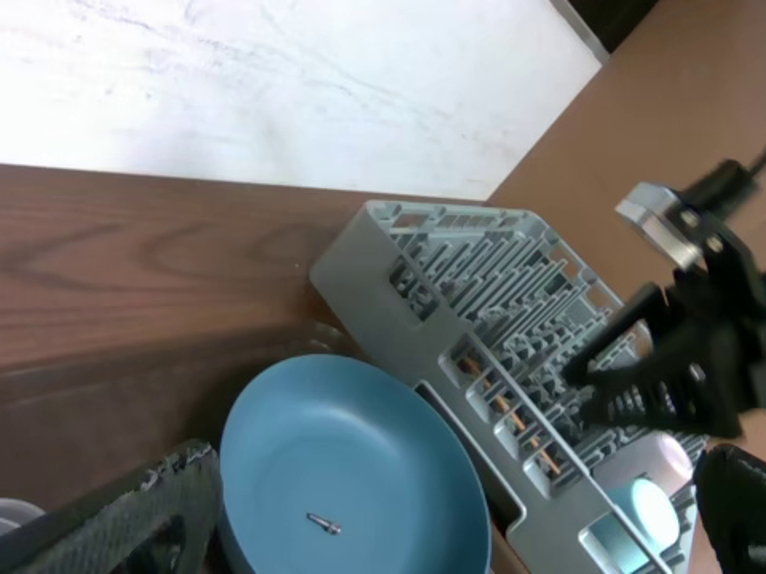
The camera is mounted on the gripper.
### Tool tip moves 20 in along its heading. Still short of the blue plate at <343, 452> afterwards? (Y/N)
N

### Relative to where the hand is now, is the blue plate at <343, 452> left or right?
Left

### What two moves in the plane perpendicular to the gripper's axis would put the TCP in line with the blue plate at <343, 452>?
Left by 3.5 in and down by 8.5 in

